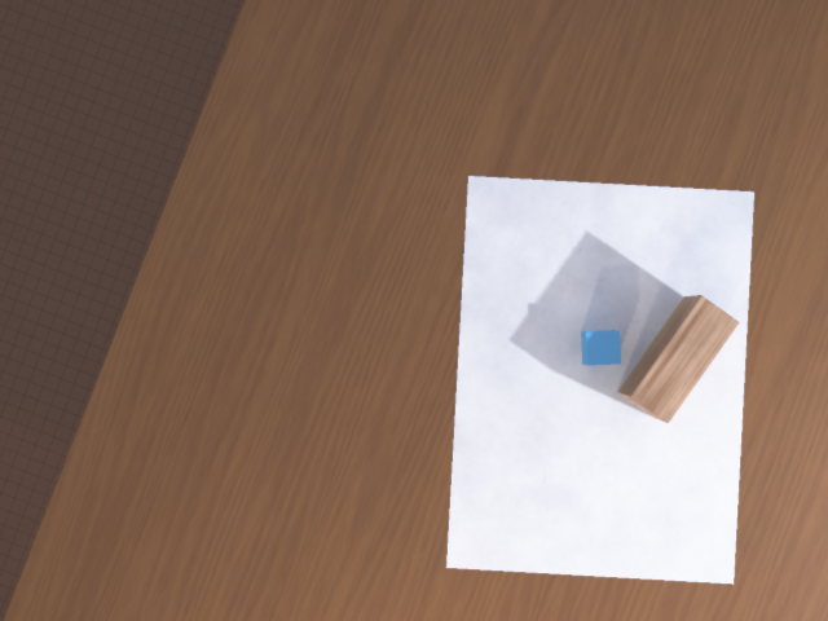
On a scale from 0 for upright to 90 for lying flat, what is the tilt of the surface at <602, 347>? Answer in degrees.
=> 90°
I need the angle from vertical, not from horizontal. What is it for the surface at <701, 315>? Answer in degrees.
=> 90°
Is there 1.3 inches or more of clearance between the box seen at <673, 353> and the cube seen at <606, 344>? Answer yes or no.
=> no
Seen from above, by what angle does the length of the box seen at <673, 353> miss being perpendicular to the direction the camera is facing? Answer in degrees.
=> 55°
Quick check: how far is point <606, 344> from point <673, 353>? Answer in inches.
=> 2.4 inches
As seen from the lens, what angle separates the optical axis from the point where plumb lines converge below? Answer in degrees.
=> 1°
